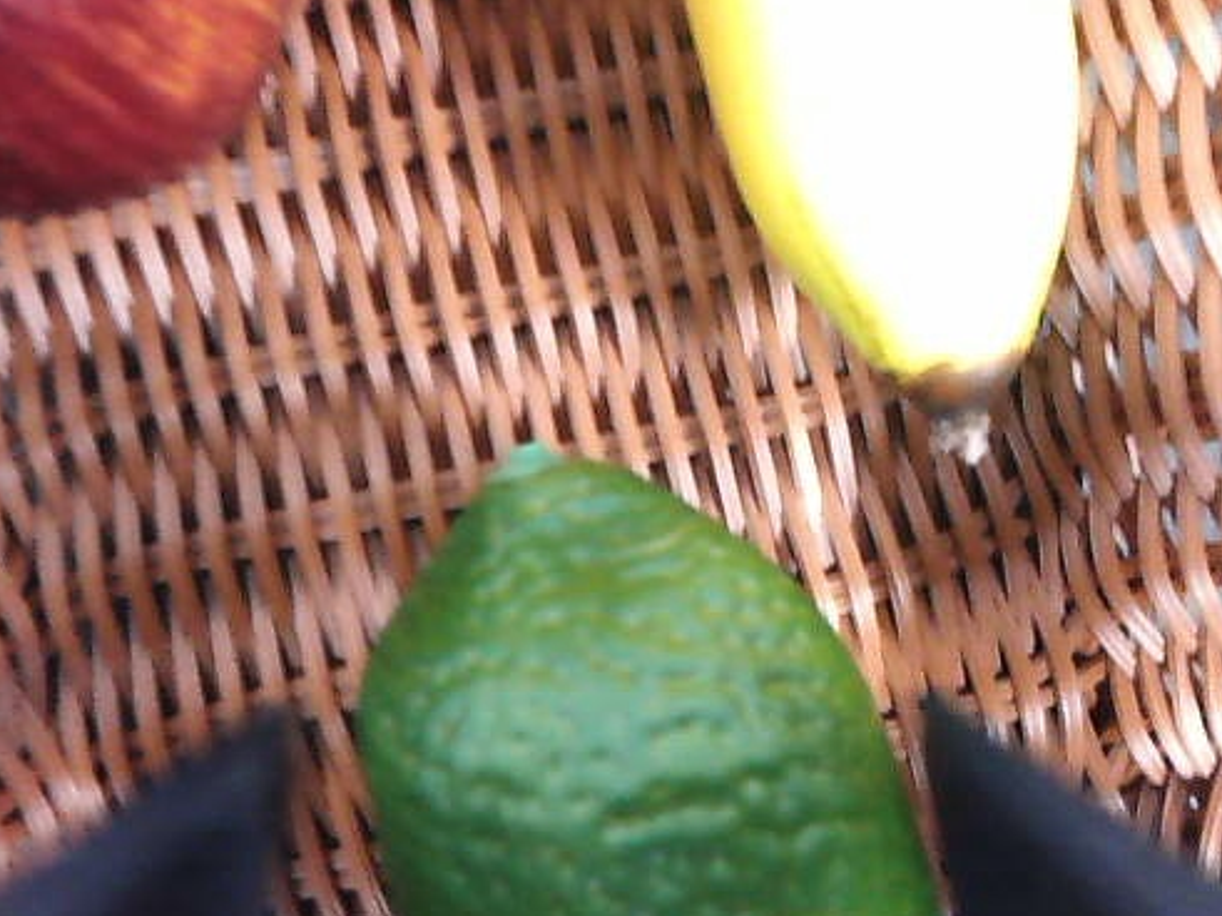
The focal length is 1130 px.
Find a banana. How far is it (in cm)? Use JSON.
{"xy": [877, 80], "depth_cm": 10.9}
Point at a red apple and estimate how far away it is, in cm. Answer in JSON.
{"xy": [31, 18], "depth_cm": 9.7}
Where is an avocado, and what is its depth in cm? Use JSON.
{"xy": [653, 790], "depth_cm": 9.3}
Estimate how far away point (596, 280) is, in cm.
14.7
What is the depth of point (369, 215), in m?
0.146
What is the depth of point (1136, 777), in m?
0.149
